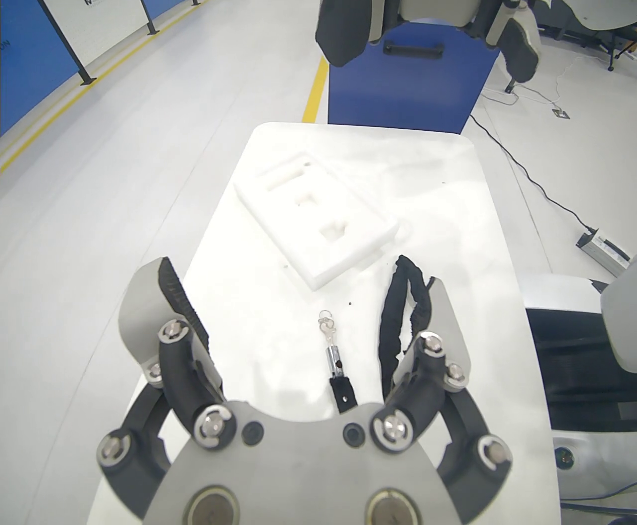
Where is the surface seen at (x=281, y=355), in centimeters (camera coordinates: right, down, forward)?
(-3.5, 13.4, 36.0)

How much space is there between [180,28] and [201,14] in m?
0.620

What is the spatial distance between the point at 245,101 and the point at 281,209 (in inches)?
77.29

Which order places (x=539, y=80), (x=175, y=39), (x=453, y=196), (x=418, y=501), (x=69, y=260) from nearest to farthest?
(x=418, y=501), (x=453, y=196), (x=69, y=260), (x=539, y=80), (x=175, y=39)

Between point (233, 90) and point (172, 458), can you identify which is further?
point (233, 90)

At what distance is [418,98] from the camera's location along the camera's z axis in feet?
2.060

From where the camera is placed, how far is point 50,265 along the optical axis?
121.1 cm

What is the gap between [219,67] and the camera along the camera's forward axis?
2282mm

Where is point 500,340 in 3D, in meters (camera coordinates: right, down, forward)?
(0.305, 0.115, 0.355)

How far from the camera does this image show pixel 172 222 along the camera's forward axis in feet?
4.309

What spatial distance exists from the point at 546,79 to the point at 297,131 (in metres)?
3.102

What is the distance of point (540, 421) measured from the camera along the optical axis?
0.297 metres

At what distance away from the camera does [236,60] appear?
2.338 metres

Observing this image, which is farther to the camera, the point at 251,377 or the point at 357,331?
the point at 357,331

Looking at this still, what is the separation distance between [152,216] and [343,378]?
4.755 feet

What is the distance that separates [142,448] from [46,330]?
1.540 meters

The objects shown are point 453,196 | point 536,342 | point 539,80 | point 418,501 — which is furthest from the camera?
point 539,80

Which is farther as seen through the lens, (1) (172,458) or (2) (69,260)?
(2) (69,260)

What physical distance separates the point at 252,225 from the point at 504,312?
0.474 metres

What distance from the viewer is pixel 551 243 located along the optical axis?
3.854 ft

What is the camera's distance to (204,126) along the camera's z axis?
176.8cm

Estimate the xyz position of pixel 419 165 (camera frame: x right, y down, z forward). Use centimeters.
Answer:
(27.8, -24.8, 56.9)

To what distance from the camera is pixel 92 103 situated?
2.122 metres
